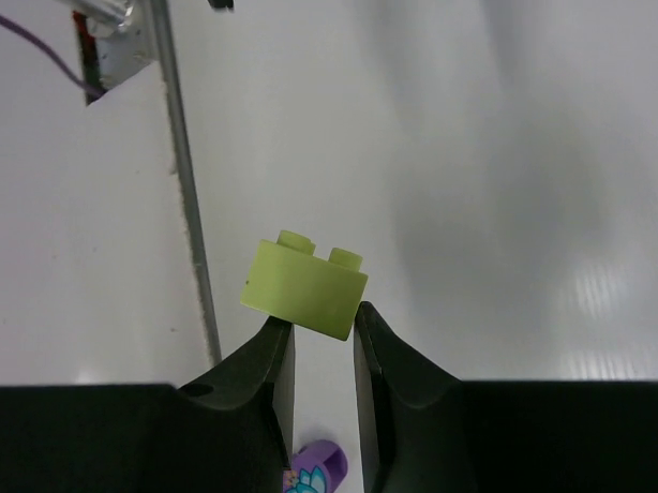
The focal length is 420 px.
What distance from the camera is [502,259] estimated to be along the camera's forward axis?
0.294 m

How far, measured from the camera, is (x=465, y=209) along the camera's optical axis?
0.306 m

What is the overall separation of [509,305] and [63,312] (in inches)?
20.40

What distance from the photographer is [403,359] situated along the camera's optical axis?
0.305ft

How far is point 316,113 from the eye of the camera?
14.42 inches

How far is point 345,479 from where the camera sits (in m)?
0.350

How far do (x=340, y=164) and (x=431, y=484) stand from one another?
0.316 metres

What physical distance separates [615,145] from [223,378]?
285 millimetres

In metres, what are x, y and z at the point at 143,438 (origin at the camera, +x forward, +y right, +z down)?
(0.035, -0.016, 0.016)

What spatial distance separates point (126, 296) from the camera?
0.471m

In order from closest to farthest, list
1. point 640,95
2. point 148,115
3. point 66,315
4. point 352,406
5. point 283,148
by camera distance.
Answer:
point 640,95 → point 352,406 → point 283,148 → point 148,115 → point 66,315

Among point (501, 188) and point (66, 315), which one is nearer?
point (501, 188)

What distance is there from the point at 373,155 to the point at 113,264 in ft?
1.084

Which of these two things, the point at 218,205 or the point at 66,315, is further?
the point at 66,315

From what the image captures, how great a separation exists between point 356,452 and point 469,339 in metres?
0.137

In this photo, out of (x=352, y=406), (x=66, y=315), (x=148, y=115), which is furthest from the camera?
(x=66, y=315)

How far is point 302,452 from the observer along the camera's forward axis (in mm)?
347

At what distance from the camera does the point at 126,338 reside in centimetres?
47.0

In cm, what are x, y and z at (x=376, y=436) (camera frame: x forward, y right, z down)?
(8.5, 1.0, 3.9)

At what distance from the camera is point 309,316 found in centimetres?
11.8

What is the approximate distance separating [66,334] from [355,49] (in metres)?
0.476

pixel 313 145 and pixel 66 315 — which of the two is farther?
pixel 66 315

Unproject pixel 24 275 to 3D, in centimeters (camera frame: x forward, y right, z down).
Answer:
(57.2, -41.5, 4.0)
